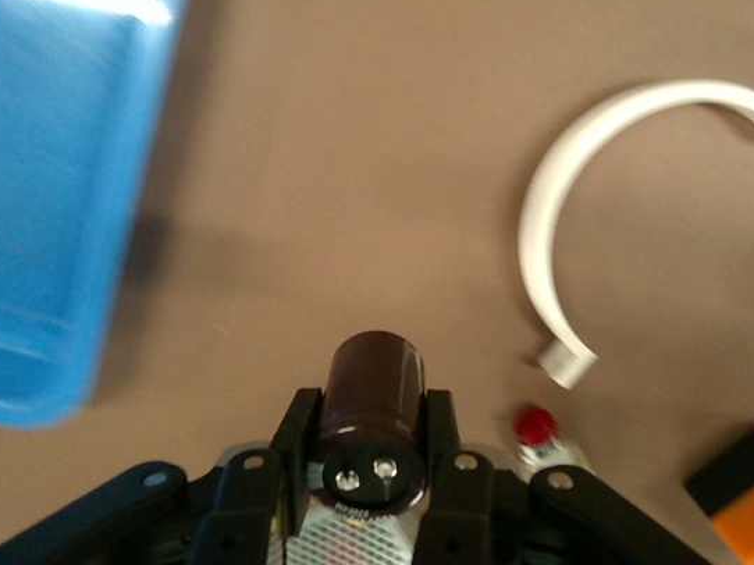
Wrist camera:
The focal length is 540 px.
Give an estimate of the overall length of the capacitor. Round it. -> 2 inches.
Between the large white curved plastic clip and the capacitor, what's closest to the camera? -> The capacitor.
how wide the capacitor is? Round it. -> 1 inch.
